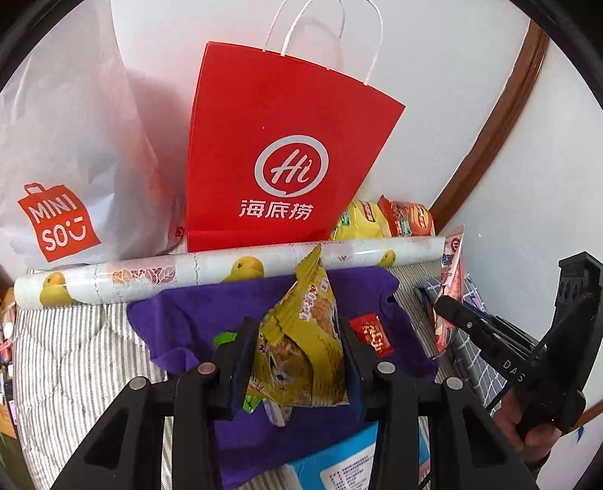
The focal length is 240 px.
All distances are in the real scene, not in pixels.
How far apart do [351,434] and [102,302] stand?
1.025 ft

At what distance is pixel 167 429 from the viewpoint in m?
0.155

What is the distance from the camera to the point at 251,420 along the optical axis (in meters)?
0.193

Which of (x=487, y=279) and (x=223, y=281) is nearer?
(x=223, y=281)

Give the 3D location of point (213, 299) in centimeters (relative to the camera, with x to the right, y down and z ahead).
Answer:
(-10.3, 6.2, 25.7)

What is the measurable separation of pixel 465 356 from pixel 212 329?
0.414 meters

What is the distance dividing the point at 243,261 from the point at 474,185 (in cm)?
69.0

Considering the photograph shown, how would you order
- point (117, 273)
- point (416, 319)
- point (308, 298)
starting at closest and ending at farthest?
point (308, 298)
point (117, 273)
point (416, 319)

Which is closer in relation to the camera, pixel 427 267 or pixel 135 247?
pixel 135 247

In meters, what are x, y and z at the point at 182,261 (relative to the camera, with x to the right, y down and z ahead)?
(-0.130, 0.017, 0.236)

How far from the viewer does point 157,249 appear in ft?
0.868

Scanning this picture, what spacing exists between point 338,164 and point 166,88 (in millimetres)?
249

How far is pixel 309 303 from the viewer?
101mm

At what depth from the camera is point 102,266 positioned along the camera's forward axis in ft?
0.627

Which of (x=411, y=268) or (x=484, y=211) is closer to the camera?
(x=411, y=268)

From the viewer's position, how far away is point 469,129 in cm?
46.3

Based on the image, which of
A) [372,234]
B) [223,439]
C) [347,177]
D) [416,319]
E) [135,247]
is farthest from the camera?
[372,234]

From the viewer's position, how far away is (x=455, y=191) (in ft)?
1.948

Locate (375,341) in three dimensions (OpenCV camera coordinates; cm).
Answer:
(10.1, 12.8, 29.0)

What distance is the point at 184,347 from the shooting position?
0.203 meters

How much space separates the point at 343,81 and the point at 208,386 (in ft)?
0.823

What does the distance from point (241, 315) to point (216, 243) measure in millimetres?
102

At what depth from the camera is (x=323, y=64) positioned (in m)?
0.276
